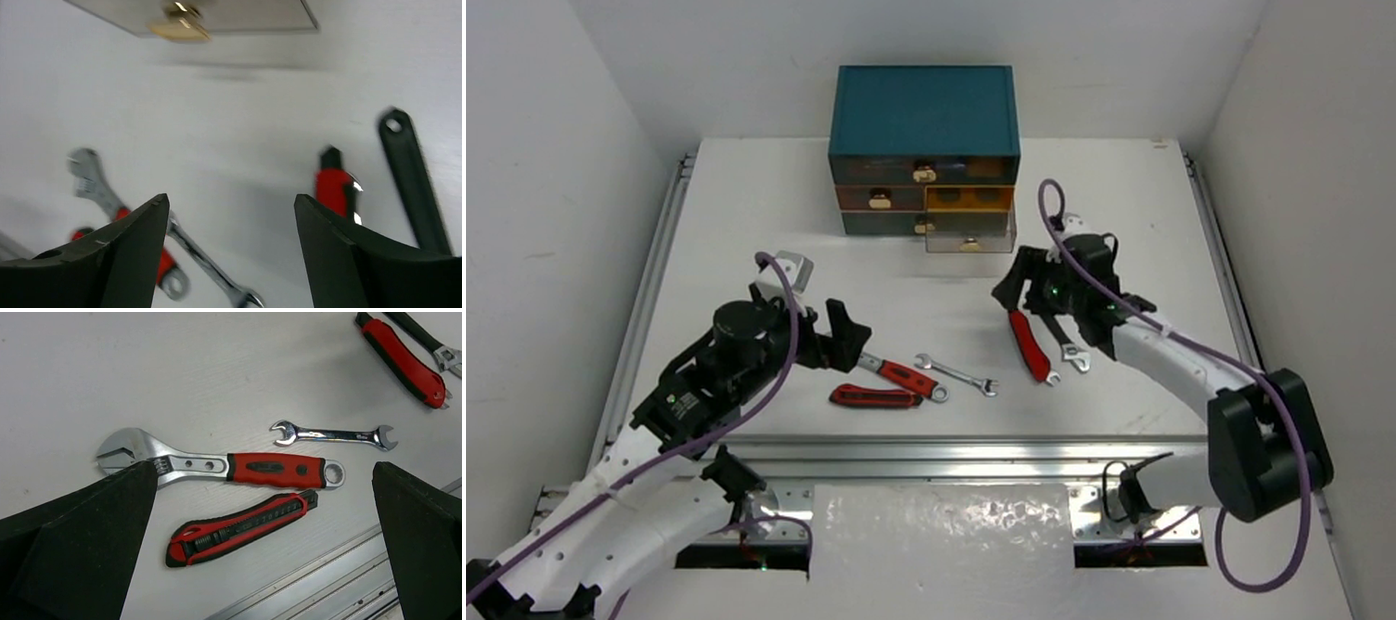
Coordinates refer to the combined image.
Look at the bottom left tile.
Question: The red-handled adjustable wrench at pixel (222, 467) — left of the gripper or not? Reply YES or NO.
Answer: YES

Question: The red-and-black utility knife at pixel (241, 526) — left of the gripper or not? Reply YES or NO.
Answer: YES

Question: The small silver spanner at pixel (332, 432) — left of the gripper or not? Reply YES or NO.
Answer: NO

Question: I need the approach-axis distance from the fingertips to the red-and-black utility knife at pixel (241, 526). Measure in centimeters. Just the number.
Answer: 6.4

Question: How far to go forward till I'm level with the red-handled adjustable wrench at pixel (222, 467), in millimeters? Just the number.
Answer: 118

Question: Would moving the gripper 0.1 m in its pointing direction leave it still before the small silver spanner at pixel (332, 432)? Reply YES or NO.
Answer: YES

